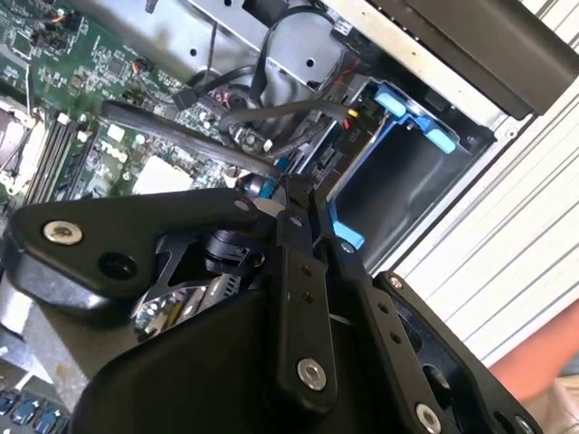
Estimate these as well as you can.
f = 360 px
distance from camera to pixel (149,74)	12.1 inches.
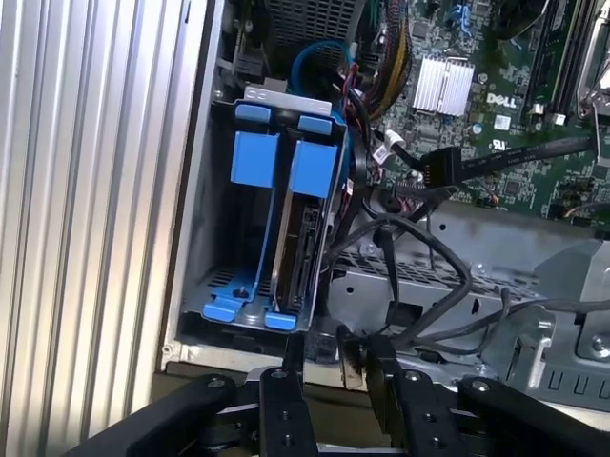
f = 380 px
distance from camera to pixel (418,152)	12.7 inches.
